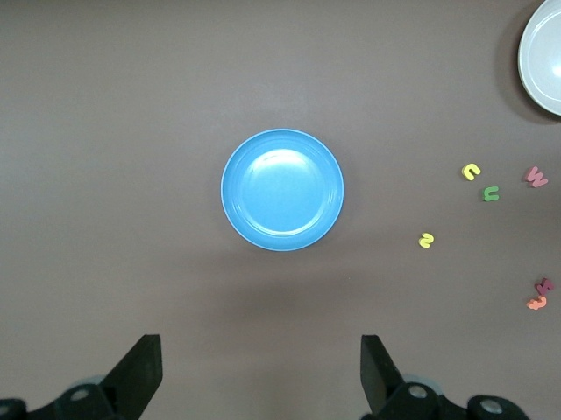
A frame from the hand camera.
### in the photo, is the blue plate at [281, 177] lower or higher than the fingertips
Higher.

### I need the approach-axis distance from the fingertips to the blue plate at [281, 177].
Around 405 millimetres.

